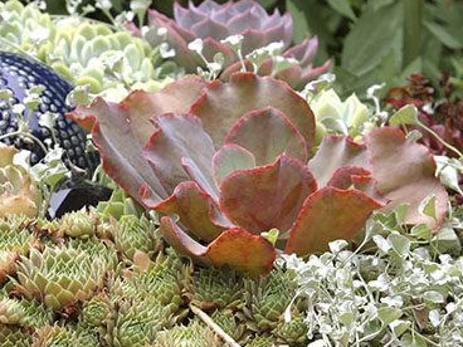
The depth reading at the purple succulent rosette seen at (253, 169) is 85.7 cm.
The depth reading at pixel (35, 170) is 92.8 cm.
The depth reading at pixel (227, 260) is 87.1 cm.
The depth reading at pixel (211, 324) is 85.1 cm.
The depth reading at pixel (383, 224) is 89.5 cm.
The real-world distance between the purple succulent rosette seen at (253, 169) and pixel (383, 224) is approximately 8.2 cm.
